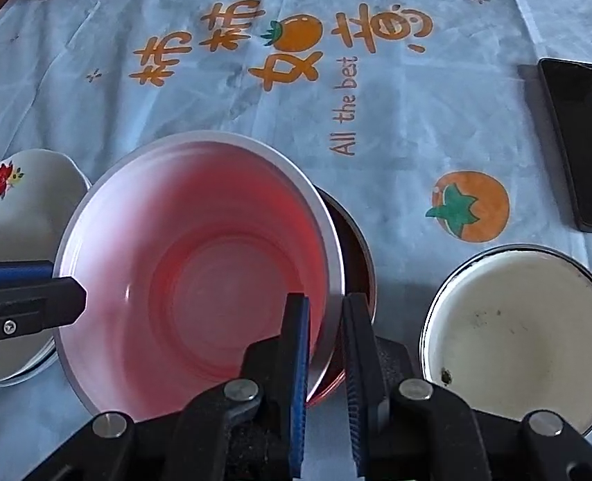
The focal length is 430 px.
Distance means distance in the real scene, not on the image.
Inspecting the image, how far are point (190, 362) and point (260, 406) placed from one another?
0.107m

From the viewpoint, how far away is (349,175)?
285 millimetres

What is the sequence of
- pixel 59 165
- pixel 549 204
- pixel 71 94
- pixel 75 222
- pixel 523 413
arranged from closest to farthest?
1. pixel 75 222
2. pixel 523 413
3. pixel 549 204
4. pixel 59 165
5. pixel 71 94

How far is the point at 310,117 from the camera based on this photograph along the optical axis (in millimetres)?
312

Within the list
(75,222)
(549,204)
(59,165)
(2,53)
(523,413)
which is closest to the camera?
(75,222)

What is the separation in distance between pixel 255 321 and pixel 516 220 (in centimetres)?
18.2

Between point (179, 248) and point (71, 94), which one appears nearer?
point (179, 248)

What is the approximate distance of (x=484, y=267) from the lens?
20.0 cm

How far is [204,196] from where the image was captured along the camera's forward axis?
178 mm

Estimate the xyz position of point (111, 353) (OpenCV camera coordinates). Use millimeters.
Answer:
(-77, 49, 164)

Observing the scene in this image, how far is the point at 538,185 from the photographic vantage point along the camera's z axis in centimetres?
25.9

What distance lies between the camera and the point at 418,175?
0.276m

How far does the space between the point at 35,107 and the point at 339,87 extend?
32.4 cm

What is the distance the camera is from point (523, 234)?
9.71 inches

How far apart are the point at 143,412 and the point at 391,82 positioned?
289 mm

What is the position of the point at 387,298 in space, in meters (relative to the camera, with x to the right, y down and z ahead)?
(0.053, 0.034, 0.244)

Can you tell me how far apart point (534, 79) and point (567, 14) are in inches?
5.20

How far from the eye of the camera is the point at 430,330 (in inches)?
7.42

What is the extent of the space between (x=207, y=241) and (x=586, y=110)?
29.8 cm

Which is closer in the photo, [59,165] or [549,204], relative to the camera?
[549,204]

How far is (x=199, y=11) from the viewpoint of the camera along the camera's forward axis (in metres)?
0.401

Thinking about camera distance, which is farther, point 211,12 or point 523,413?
point 211,12

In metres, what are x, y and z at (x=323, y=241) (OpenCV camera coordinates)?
(0.009, 0.000, 0.134)
